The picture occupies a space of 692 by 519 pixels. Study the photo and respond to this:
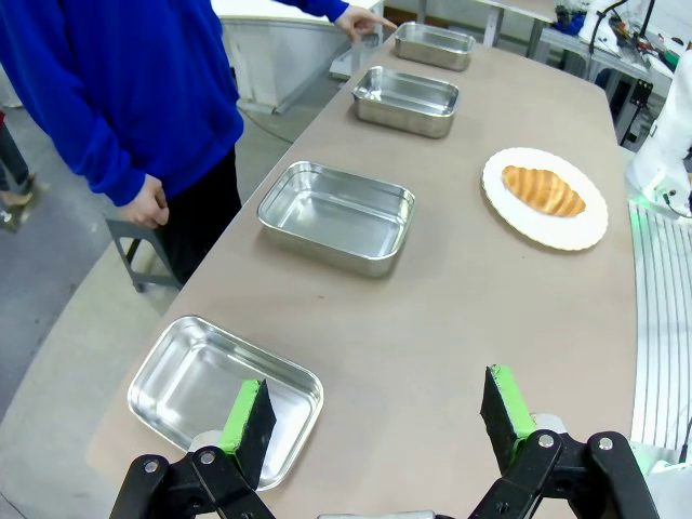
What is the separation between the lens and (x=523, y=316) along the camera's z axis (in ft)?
1.51

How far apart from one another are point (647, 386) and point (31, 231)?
8.703 ft

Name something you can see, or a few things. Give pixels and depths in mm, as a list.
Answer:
- croissant (543, 191): 536 mm

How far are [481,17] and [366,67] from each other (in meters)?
3.04

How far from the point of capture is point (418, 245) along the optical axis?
20.46 inches

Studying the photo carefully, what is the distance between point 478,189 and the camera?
58.4 cm

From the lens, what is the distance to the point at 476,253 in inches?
20.24

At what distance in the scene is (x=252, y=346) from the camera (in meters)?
0.38

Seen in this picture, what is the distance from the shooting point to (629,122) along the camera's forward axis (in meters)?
1.53

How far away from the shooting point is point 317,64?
2345 mm

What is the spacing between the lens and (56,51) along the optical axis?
41.0cm

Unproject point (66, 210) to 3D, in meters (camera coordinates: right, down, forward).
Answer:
(-1.573, -0.310, 1.802)

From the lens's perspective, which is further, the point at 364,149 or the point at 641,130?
the point at 641,130

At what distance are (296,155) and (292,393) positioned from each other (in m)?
0.39

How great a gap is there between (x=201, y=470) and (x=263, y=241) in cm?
44.8

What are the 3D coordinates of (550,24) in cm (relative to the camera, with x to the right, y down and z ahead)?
(98.5, -115.8, 144.7)

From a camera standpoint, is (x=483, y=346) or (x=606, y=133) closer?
(x=483, y=346)

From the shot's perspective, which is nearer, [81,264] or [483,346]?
[483,346]
